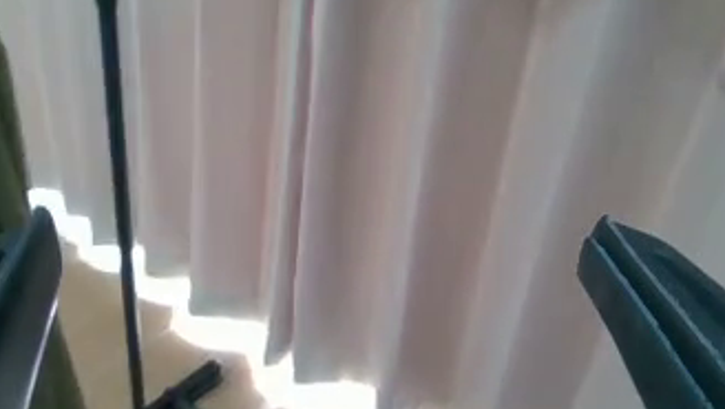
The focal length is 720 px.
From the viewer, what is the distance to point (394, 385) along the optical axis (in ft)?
3.681

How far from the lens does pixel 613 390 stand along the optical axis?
91.5 centimetres

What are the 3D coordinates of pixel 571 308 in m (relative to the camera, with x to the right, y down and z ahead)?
(0.254, 0.130, 0.904)

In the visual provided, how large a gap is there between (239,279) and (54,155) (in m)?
0.477

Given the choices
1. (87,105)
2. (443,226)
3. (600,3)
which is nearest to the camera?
(600,3)

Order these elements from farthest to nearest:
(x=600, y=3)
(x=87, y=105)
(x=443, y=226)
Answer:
(x=87, y=105)
(x=443, y=226)
(x=600, y=3)

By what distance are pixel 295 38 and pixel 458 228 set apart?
0.321m

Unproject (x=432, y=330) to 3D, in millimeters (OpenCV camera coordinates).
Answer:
(98, 183, 1035)

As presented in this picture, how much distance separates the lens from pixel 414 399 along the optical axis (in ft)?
3.658

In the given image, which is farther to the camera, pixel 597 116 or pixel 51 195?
pixel 51 195

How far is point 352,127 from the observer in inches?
37.28

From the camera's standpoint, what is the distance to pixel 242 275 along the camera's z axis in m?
1.169

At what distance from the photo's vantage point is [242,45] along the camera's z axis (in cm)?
97.3

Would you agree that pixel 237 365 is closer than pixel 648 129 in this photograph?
No

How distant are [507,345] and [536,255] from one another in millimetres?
153

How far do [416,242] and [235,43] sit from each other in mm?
364

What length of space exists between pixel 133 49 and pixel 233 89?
20.4 centimetres

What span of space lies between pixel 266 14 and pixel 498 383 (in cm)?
59.2

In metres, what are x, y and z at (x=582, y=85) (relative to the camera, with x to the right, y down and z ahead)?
(0.225, -0.121, 0.785)

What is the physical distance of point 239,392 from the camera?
1.230 metres

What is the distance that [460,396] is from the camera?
41.88 inches

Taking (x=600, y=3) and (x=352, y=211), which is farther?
(x=352, y=211)

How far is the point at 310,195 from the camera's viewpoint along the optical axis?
1028 mm
